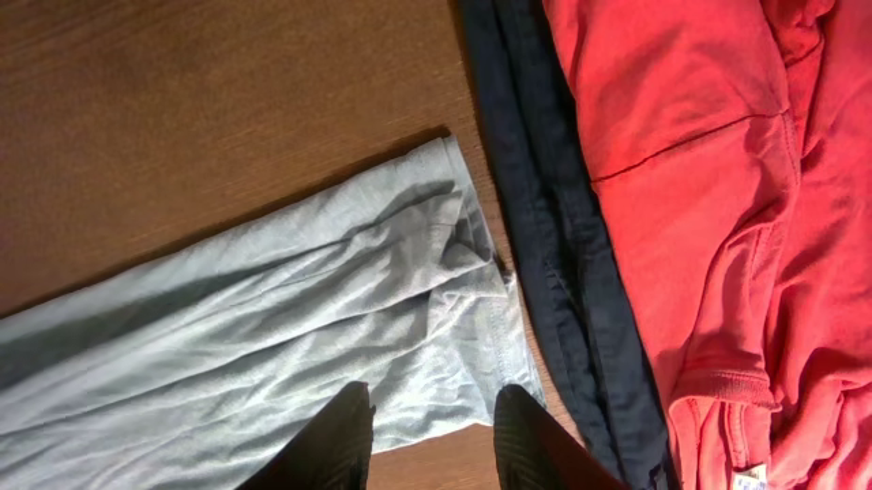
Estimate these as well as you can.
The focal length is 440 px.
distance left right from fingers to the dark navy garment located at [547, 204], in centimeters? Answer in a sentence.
Measured left/right from the fingertips, the dark navy garment located at [547, 204] sits 6.4 centimetres to the right.

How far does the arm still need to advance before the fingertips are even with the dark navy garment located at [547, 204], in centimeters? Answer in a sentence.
The approach-axis offset between the TCP and the dark navy garment located at [547, 204] is 16.7 centimetres.

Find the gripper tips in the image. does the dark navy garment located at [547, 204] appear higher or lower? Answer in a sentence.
In the image, the dark navy garment located at [547, 204] appears higher than the gripper tips.

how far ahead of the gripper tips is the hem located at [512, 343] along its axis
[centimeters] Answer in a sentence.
Measured along the approach axis, the fingertips are short of the hem located at [512, 343] by 15.9 centimetres.

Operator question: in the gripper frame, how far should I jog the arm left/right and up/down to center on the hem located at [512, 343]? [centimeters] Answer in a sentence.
To center the hem located at [512, 343] on the tool axis, the gripper moves 5.1 centimetres to the right and 10.4 centimetres down.

